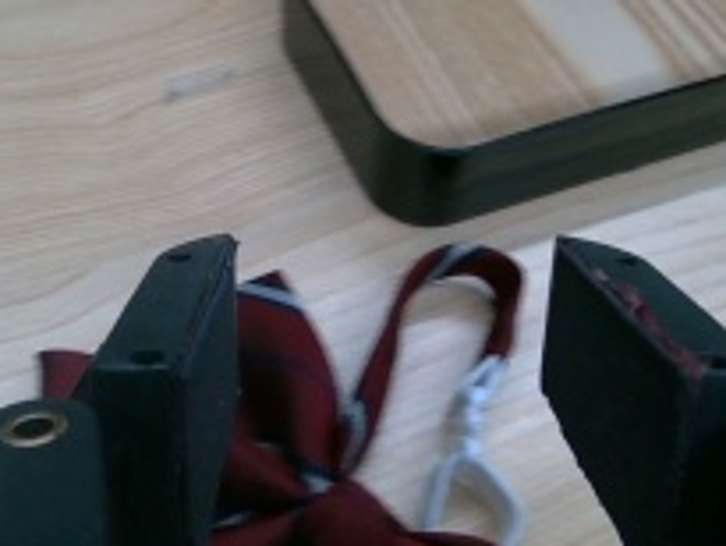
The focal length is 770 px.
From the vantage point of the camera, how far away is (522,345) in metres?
0.19

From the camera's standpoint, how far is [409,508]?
0.541 ft

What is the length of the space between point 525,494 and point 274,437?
56 mm

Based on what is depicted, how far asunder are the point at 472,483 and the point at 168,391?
4.38 inches

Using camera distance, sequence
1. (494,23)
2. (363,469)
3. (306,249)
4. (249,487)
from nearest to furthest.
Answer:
(249,487) → (363,469) → (306,249) → (494,23)

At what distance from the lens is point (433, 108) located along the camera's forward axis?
220mm

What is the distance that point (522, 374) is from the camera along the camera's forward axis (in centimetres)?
18.6

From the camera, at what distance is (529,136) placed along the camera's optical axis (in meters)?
0.19

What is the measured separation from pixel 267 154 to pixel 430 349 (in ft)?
0.24

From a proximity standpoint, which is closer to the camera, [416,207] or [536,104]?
[416,207]

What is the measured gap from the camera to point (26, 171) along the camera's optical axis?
203 mm

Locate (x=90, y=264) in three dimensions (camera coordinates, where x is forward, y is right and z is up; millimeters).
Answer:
(190, -69, 2)

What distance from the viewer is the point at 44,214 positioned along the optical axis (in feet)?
0.64

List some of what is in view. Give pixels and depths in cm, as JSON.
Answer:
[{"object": "white metal clasp", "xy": [465, 452], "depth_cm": 16.2}]

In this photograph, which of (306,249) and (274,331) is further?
(306,249)

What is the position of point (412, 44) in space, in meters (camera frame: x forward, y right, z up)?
(0.234, 0.015, 0.070)

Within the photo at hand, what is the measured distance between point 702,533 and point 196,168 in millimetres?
165

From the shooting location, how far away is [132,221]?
19.8 cm
